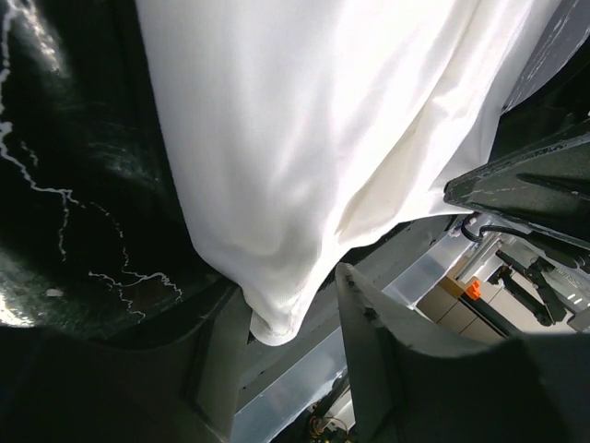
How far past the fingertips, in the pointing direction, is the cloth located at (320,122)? 0.010 m.
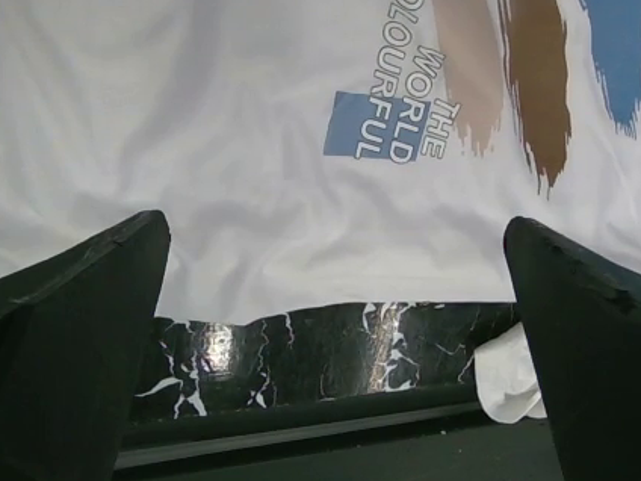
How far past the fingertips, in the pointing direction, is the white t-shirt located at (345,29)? 0.126 m.
